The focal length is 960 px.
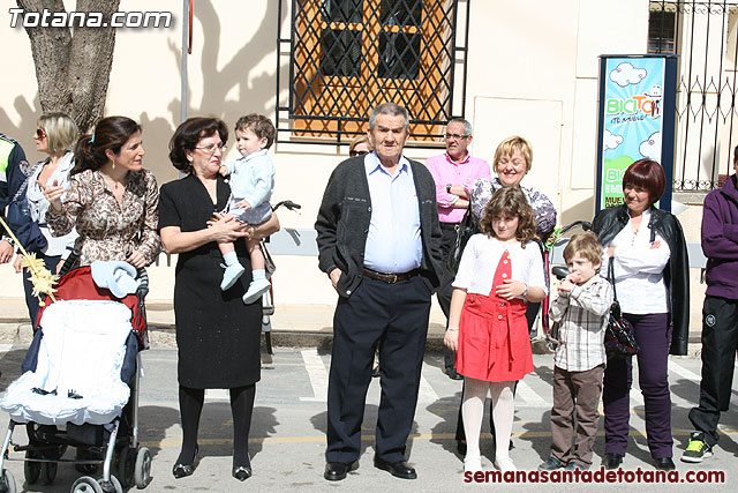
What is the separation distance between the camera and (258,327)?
5621 mm

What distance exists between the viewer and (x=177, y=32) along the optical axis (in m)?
10.7

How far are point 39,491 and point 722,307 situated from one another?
4.30 metres

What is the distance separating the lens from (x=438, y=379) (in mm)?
8320

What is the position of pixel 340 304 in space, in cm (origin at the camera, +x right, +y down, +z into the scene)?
(-17, 34, 566)

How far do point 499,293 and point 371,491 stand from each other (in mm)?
1342

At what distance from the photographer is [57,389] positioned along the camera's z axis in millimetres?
4879

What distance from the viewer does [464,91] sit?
11094 millimetres

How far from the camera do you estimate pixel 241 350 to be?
5484mm

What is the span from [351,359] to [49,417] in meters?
1.76

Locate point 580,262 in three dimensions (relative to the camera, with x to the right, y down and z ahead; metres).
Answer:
(1.25, 0.10, 5.63)

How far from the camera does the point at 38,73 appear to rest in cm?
897

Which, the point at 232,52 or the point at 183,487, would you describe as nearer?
the point at 183,487

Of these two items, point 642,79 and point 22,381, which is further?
point 642,79

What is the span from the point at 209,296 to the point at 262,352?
3.78 m

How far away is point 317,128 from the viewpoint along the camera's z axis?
11234 mm

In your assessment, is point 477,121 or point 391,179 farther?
point 477,121

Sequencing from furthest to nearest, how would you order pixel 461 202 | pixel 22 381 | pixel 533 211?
pixel 461 202 → pixel 533 211 → pixel 22 381

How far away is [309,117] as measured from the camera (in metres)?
10.9

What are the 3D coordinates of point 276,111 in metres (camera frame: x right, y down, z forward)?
(-1.06, -1.54, 10.93)

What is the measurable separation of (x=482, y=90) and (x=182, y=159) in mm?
6237

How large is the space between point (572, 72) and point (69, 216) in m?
7.39

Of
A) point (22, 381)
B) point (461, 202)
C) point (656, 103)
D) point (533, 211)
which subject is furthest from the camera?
point (656, 103)
